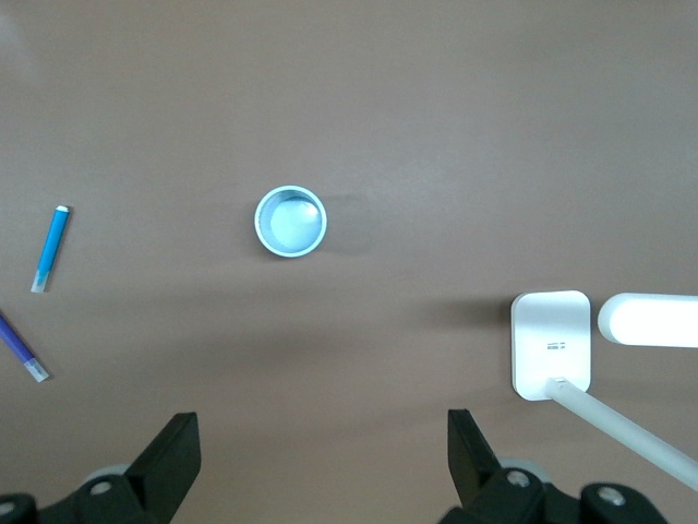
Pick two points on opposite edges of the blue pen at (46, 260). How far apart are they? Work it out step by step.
Physical size ≈ 13.3 cm
Edges: (37, 292), (63, 207)
Size in the image = √((63 − 37)² + (292 − 207)²) = 89 px
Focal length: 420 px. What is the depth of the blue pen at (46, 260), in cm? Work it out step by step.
Depth = focal length × physical size / size in the image = 420 × 13.3 / 89 = 62.8 cm
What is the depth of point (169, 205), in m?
0.618
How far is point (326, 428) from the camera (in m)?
0.658
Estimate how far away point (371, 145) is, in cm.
62.5
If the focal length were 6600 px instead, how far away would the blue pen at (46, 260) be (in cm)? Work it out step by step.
Depth = focal length × physical size / size in the image = 6600 × 13.3 / 89 = 986.3 cm
